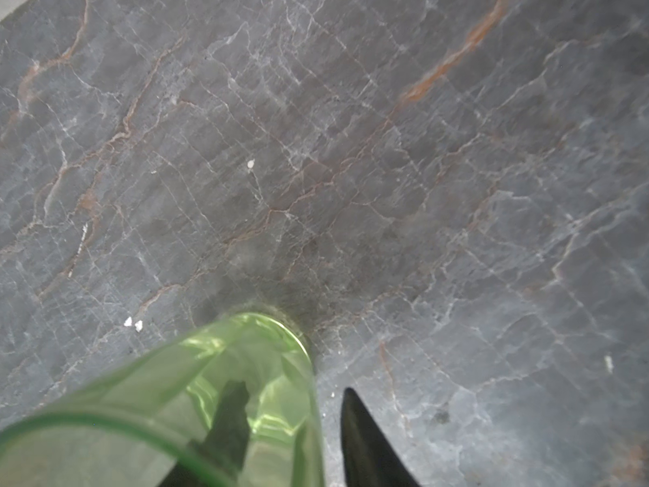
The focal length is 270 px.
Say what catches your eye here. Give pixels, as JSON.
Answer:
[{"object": "green glass", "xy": [170, 392]}]

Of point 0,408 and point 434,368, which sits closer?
point 434,368

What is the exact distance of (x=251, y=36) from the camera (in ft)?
0.46

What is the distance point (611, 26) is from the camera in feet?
0.42

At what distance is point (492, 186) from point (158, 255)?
171 mm

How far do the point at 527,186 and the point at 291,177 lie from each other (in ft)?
0.34

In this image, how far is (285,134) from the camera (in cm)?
13.9

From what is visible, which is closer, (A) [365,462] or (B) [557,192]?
(A) [365,462]

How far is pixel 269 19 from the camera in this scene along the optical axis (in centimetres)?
14.1

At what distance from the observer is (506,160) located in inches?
5.16

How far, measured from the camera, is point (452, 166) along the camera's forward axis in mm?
133

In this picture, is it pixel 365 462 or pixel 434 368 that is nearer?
pixel 365 462

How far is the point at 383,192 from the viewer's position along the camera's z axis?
0.443ft

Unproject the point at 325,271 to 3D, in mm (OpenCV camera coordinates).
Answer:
(-1, 13, 137)

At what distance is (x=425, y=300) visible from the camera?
13.3 cm

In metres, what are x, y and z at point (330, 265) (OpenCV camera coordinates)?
(0.002, 0.010, 0.136)

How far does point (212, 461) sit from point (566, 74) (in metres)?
0.18
